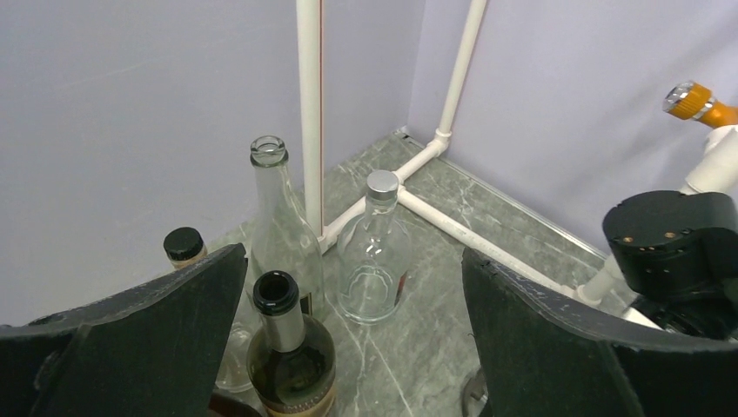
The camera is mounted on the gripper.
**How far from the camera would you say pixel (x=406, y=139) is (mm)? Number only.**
843

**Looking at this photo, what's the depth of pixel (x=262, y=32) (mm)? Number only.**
477

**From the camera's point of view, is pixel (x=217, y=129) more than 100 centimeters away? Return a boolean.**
false

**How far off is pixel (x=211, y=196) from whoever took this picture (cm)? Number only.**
56.9

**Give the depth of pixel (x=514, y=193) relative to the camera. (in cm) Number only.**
75.5

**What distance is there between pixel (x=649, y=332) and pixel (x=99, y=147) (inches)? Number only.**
19.4

